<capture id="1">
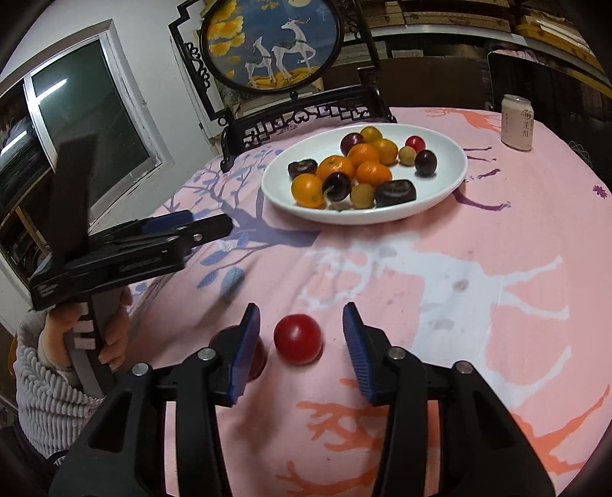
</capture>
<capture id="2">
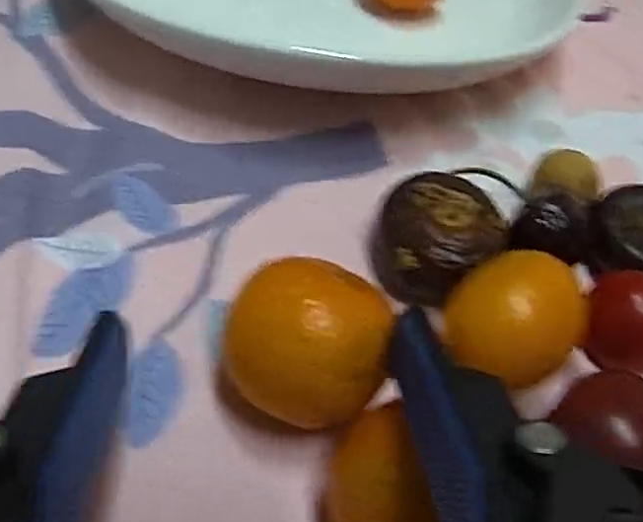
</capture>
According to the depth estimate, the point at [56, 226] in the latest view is 0.17 meters from the camera.
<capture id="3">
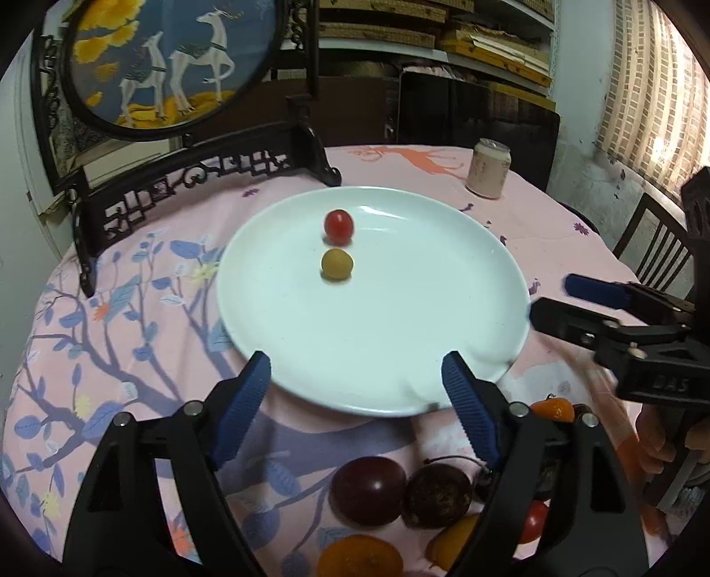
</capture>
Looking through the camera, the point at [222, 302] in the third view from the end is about 0.20 meters away.
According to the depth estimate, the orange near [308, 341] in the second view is 0.12 meters from the camera.
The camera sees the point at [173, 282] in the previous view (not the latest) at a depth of 0.16 meters.
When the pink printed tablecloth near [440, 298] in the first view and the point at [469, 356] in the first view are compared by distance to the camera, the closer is the point at [469, 356] in the first view.
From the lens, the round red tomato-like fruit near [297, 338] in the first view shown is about 0.13 meters away.
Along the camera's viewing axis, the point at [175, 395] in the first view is 0.06 meters out.
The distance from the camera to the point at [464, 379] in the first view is 0.06 meters.
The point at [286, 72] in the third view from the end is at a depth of 0.40 meters.
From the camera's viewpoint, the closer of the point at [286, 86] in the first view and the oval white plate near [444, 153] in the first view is the oval white plate near [444, 153] in the first view.
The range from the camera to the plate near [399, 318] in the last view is 0.21 meters.
